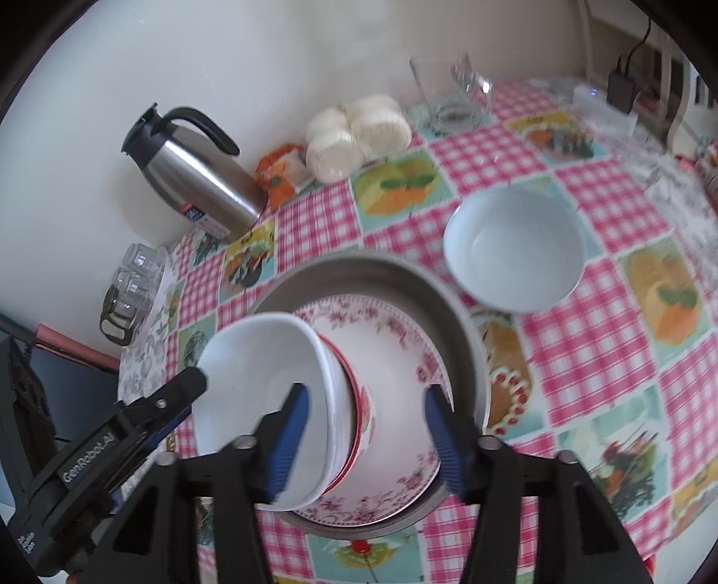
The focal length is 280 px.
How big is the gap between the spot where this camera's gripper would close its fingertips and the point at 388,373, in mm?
87

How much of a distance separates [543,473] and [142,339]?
2.376 ft

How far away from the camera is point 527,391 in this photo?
0.191 m

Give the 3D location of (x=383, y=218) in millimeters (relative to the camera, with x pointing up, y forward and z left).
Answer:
(116, 309, -23)

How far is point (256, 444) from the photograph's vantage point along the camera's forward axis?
76mm

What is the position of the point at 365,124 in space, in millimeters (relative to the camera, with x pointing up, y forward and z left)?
(245, 291, -1)

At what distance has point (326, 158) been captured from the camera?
31.9 centimetres

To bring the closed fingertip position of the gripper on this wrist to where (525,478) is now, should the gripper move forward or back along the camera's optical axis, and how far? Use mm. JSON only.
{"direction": "back", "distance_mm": 68}

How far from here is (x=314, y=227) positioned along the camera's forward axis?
0.349 metres

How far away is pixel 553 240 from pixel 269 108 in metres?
0.491

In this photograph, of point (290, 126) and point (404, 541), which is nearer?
point (404, 541)

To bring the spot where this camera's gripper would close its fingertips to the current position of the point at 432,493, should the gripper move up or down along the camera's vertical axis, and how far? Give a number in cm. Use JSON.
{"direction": "down", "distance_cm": 7.6}

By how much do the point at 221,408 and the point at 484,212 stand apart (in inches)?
10.10

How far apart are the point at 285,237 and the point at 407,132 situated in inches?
8.83

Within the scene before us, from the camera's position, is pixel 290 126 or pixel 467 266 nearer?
pixel 467 266

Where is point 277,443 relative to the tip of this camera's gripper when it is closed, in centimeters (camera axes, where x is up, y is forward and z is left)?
(-0.4, -5.0, 2.9)

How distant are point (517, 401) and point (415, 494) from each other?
0.110 metres

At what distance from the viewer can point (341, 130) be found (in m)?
0.301

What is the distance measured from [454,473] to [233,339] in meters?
0.146

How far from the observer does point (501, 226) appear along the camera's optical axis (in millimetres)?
213

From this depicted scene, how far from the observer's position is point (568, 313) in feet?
0.637

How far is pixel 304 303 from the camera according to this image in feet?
0.855

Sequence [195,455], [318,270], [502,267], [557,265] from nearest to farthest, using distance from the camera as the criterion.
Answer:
[557,265]
[502,267]
[318,270]
[195,455]

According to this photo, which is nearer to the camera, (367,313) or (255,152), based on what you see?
(367,313)

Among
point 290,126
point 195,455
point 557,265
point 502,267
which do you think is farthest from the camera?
point 290,126

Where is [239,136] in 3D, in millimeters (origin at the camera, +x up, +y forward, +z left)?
(345, 408, 239)

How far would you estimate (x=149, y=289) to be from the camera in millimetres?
494
